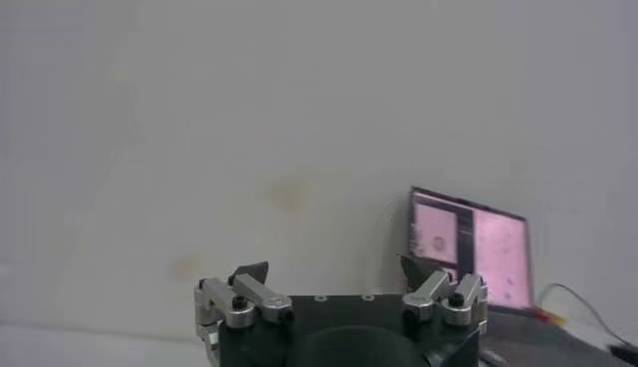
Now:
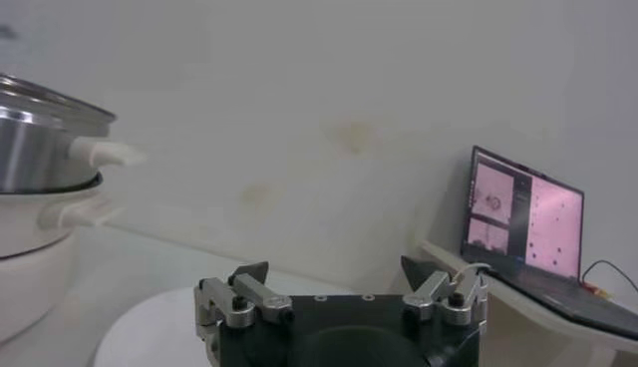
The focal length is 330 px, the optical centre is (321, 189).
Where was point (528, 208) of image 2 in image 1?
[474, 243]
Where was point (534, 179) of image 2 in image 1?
[476, 211]
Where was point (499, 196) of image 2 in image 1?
[443, 236]
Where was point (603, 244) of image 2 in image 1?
[554, 267]
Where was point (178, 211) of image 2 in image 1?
[97, 295]
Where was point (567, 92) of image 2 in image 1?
[496, 123]
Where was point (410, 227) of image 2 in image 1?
[357, 277]
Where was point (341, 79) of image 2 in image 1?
[266, 134]
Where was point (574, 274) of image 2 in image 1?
[527, 305]
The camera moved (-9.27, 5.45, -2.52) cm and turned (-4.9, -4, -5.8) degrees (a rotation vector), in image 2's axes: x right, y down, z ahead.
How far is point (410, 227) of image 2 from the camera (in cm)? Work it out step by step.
In image 1: (357, 277)
Lens distortion: small
Without the rotation = (357, 277) rotated by (4.9, 4, 5.8) degrees = (372, 252)
Parallax in x = 372 − 410 = -38 px
Pixels from centre = 372 − 321 = 51 px
Depth = (focal length × move right − pixels from centre × move ahead) / parallax = (330 × (-9.27) − 51 × (-2.52)) / (-38) = (-3059.1 − (-128.52)) / (-38) = -2930.58 / (-38) = 77.1 cm
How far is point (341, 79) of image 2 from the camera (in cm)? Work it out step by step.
In image 1: (266, 134)
Lens distortion: small
Without the rotation = (266, 134) rotated by (4.9, 4, 5.8) degrees = (296, 101)
Parallax in x = 296 − 341 = -45 px
Pixels from centre = 296 − 321 = -25 px
Depth = (focal length × move right − pixels from centre × move ahead) / parallax = (330 × (-9.27) − (-25) × (-2.52)) / (-45) = (-3059.1 − 63) / (-45) = -3122.1 / (-45) = 69.4 cm
